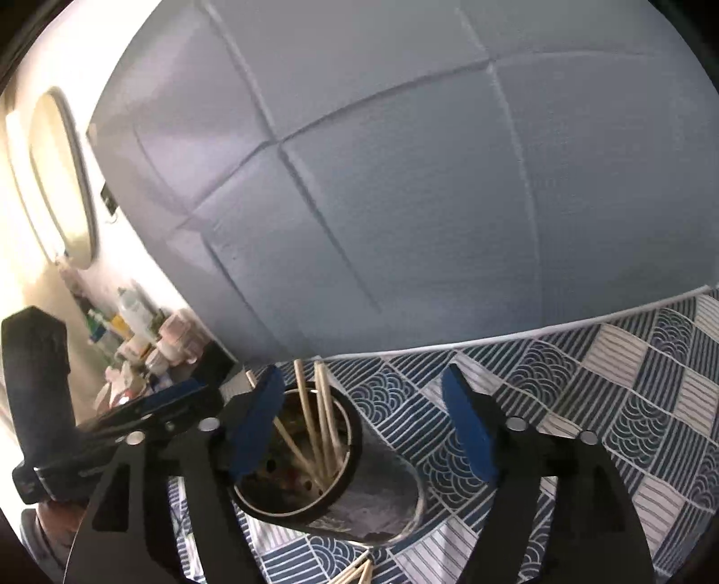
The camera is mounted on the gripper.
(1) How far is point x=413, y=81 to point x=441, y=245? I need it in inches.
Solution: 6.3 in
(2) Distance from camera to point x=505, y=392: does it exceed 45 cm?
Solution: no
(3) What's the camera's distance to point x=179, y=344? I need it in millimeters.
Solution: 486 mm
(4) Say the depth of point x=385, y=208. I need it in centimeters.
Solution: 25.4 cm
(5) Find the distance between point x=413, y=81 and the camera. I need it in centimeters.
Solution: 16.9 cm
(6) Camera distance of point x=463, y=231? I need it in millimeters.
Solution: 247 mm
